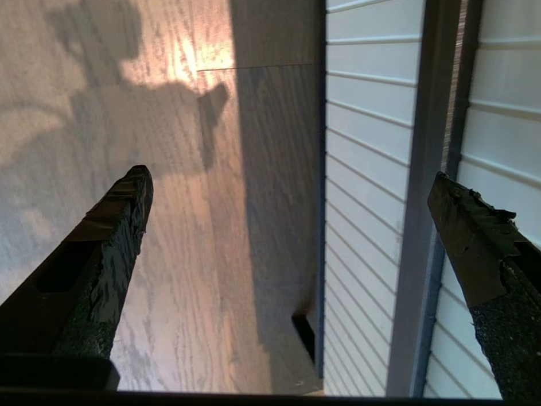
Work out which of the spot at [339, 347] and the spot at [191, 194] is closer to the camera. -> the spot at [339, 347]
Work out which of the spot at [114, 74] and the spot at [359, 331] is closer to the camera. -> the spot at [359, 331]
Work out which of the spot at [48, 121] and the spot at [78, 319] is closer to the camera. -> the spot at [78, 319]
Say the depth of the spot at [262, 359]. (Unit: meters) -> approximately 0.53 metres
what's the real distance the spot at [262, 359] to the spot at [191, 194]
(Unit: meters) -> approximately 0.27 metres
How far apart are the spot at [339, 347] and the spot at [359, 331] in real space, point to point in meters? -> approximately 0.06 metres
